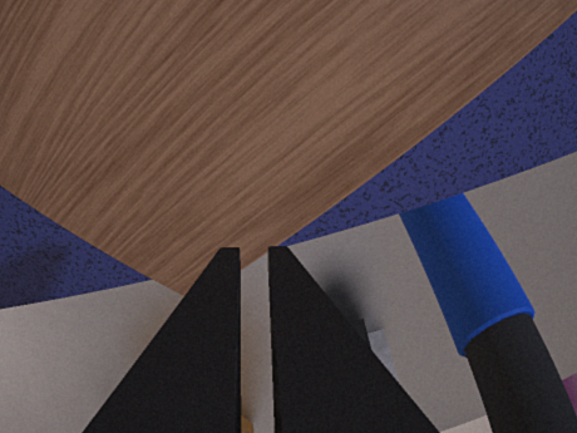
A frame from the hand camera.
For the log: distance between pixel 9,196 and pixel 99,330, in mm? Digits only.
1429

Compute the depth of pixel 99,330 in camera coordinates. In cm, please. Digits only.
138.0

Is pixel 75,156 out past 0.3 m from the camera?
No.

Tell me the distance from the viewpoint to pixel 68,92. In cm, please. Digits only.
14.6

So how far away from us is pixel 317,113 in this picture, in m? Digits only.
0.172

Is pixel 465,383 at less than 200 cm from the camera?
No.

